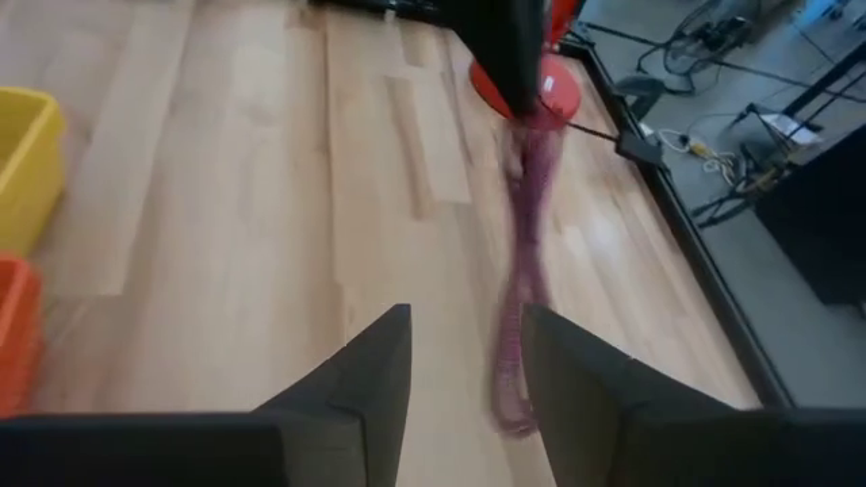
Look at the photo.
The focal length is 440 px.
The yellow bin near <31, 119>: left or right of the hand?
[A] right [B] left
B
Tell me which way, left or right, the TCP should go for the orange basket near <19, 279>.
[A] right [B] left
B
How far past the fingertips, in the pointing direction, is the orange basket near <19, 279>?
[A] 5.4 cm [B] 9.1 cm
B
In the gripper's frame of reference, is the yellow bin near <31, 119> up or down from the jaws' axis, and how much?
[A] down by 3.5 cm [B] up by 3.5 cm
B
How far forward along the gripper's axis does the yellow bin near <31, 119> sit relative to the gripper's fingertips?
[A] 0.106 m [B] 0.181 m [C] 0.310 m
B
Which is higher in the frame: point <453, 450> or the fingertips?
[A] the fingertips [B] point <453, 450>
A
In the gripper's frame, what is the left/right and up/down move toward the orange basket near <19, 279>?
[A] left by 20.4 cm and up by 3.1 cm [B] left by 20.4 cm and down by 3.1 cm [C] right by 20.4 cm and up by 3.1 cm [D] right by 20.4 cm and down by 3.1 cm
B
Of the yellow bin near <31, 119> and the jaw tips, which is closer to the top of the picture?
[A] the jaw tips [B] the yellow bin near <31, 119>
B
